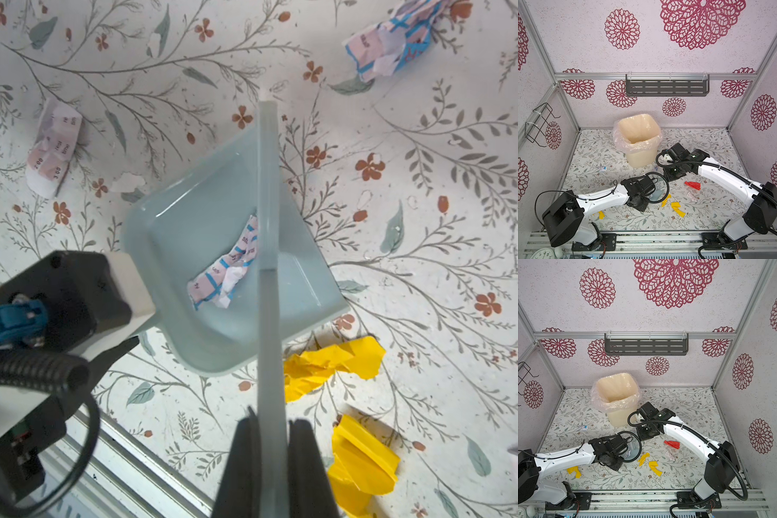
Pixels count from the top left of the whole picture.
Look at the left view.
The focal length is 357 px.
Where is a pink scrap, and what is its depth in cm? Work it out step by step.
Pixel: (54, 149)
Endpoints: (37, 194), (67, 104)
Span in the image = sqrt((67 - 37)^2 + (194 - 104)^2) = 95 px
Physical span: about 7.3 cm
Distance = focal length * physical span / span in the image = 357 * 7.3 / 95 = 27.4 cm
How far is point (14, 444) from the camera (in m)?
0.157
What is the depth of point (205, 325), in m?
0.261
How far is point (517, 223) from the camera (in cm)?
20.6
